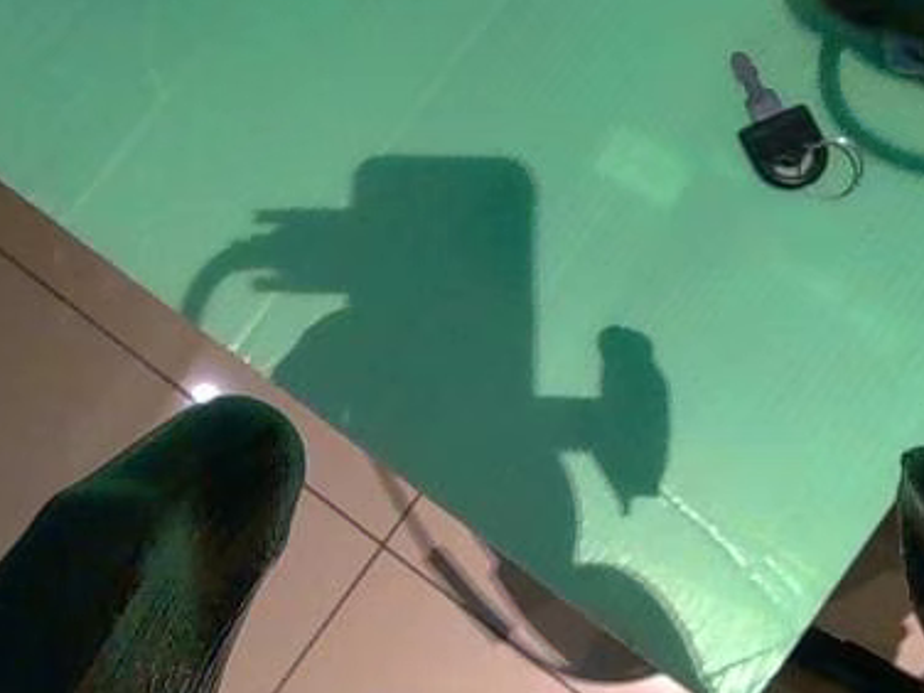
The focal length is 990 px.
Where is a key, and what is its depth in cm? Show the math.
Location: (785, 143)
Edges: (733, 58), (807, 182)
Size in pixels = √((807 - 733)² + (182 - 58)²) = 144 px
Physical size ≈ 3.9 cm
Depth = focal length × physical size / size in pixels = 990 × 3.9 / 144 = 26.8 cm
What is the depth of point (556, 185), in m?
0.260
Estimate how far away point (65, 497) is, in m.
0.078
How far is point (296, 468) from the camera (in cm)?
10.8
